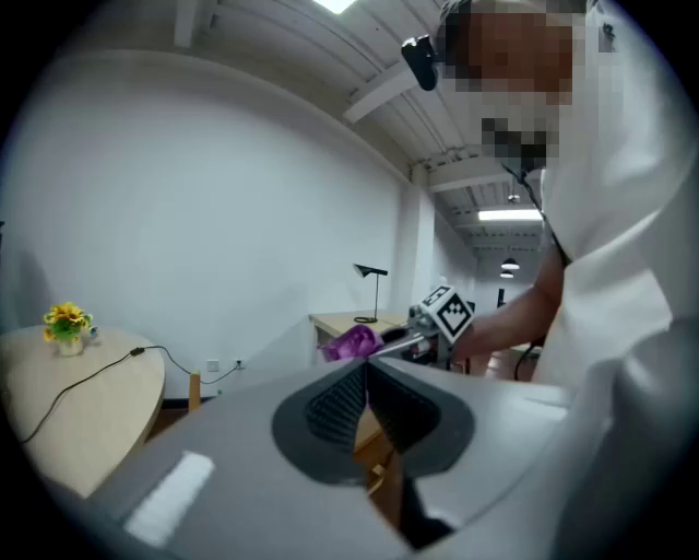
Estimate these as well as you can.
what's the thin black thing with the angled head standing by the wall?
It's a desk lamp.
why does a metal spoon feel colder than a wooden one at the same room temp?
Metal conducts heat away from your hand faster than wood does.
Check: the spot @ <351, 343> nearer than 0.6 metres to camera? Answer yes or no.
yes
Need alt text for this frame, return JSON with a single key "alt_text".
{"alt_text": "Fisheye view past dark gripper jaws into a white-walled room with tables, and a person in white on the right whose face is pixelated."}
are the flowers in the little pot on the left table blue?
No, they're mostly yellow.
